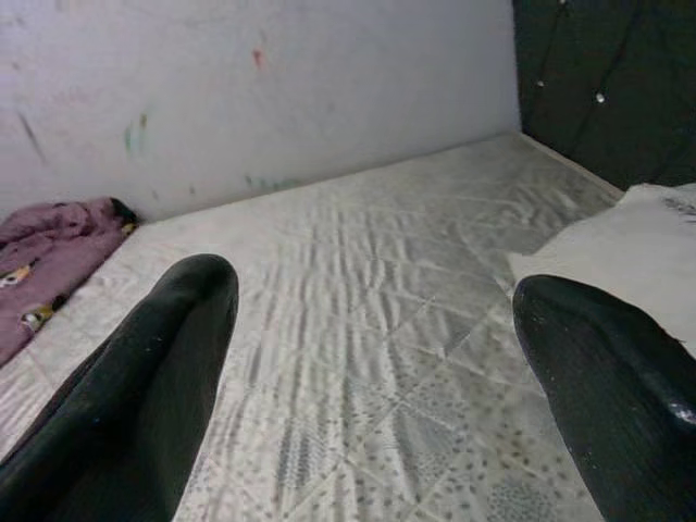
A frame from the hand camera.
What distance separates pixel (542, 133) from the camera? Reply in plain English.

45.9 inches or so.

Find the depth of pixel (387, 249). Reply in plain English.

Depth: 35.6 inches.

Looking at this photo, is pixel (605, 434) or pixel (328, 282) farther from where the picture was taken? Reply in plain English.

It would be pixel (328, 282).

